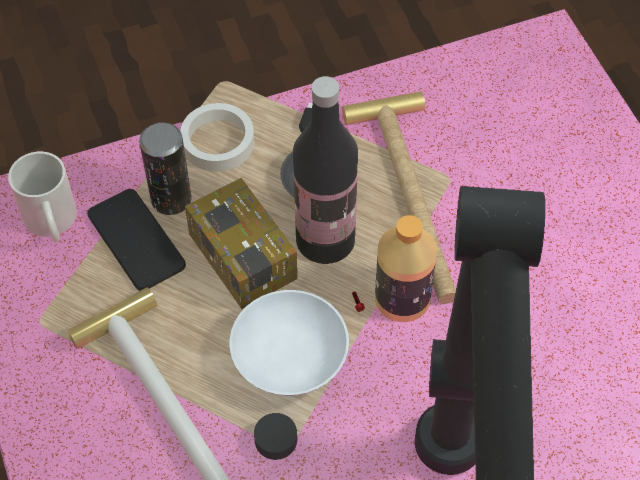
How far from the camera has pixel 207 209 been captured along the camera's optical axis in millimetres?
1606

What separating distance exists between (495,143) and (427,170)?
0.341ft

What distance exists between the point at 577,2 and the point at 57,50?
1205 mm

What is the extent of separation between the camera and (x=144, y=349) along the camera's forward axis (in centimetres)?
155.0

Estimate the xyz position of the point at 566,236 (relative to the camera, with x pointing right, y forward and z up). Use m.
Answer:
(0.316, 1.660, 0.004)

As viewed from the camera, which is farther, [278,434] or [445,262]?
[445,262]

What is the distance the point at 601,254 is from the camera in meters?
1.645

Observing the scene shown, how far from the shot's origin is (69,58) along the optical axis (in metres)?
2.930

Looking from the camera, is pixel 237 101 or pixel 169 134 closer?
pixel 169 134

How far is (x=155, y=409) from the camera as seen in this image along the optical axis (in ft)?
5.015

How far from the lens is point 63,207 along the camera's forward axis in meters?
1.632

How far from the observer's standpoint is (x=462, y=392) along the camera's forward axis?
4.352 feet

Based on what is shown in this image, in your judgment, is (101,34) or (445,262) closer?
(445,262)

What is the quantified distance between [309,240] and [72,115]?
4.504ft

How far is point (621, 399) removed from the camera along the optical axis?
1.533 m

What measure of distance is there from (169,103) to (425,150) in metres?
1.230

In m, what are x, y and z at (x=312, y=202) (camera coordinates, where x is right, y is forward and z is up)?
(-0.009, 1.530, 0.044)
